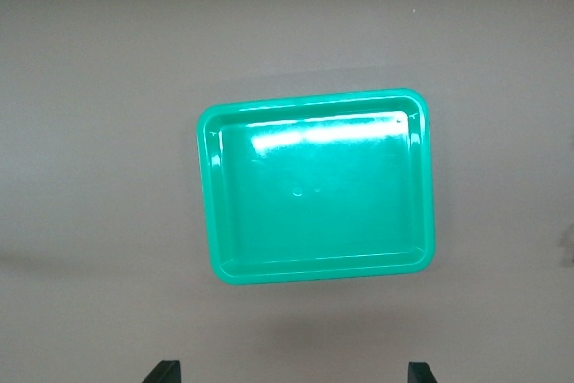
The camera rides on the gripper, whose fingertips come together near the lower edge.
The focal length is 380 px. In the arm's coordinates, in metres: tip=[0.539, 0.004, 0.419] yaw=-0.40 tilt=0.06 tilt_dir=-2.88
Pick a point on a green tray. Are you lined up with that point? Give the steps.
Green tray: pixel (317, 181)
Spot straight below the gripper: (326, 231)
Gap right in the picture ≈ -0.014 m
Gap up in the picture ≈ 0.077 m
Picture right, in the arm's axes = (cos(yaw), sin(yaw)) = (cos(-0.40), sin(-0.40)) = (0.921, -0.389)
Picture up, in the arm's axes = (-sin(yaw), cos(yaw)) = (0.389, 0.921)
Move = gap right × picture right + gap up × picture up = -0.014 × (0.921, -0.389) + 0.077 × (0.389, 0.921) = (0.017, 0.076) m
New position = tip + move = (0.539, 0.004) + (0.017, 0.076) = (0.556, 0.080) m
Distance to move = √(0.017² + 0.076²) = 0.078 m
Lined up (within 0.02 m)? 0.078 ≥ 0.02, so no
